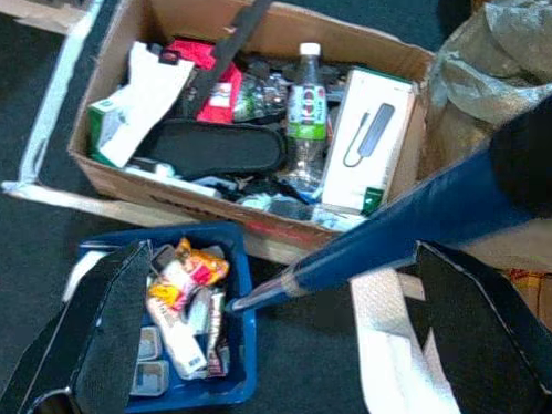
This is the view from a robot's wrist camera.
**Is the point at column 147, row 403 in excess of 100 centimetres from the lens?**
no

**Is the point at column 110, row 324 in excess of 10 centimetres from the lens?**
no

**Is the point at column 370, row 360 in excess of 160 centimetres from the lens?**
no

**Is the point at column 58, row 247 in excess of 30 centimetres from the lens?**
yes

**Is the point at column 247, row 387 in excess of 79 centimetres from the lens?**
no

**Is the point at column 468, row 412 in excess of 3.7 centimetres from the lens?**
yes

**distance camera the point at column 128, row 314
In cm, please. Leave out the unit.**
9.2

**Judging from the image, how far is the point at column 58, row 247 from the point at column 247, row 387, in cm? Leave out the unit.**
37.6

